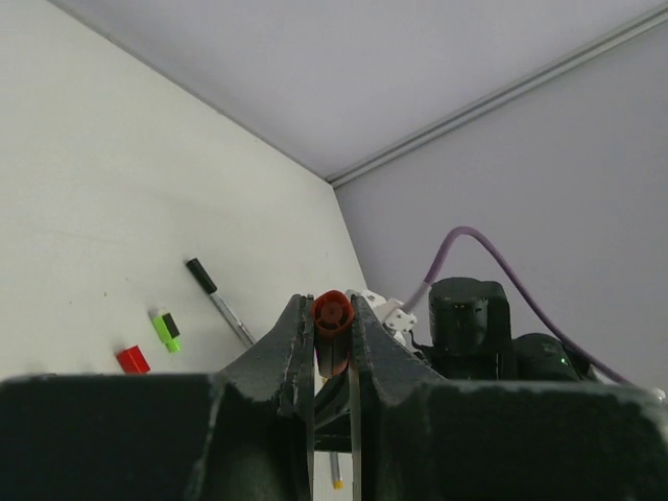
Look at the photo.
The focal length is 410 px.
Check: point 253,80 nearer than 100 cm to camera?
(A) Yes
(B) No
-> (A) Yes
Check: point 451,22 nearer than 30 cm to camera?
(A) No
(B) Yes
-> (A) No
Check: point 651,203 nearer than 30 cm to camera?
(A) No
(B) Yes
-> (A) No
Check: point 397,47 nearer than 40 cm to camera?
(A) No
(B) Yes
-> (A) No
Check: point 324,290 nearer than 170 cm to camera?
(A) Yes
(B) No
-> (A) Yes
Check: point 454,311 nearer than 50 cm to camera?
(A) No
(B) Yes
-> (B) Yes
